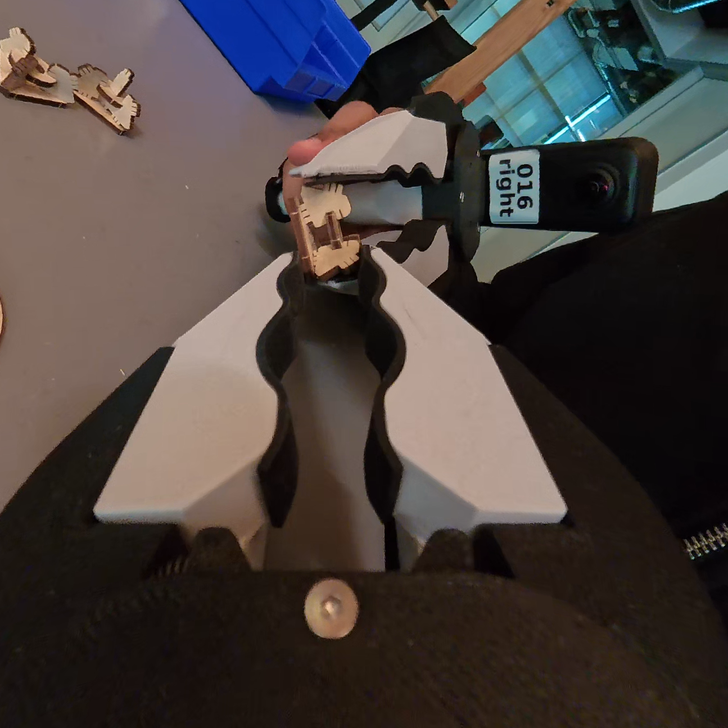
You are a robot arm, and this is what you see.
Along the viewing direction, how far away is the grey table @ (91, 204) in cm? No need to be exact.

17 centimetres.

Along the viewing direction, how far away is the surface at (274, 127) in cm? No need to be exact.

40 centimetres.

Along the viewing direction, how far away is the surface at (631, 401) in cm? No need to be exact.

24 centimetres.

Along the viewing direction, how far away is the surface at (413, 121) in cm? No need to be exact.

16 centimetres.

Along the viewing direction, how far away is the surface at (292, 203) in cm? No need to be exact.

13 centimetres.

